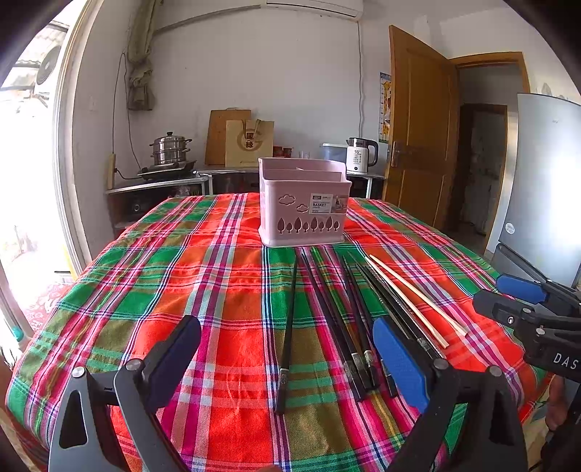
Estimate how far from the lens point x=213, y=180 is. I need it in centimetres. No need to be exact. Estimated at 124 cm.
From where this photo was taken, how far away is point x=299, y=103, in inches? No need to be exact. Approximately 57 in.
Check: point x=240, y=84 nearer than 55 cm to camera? nope
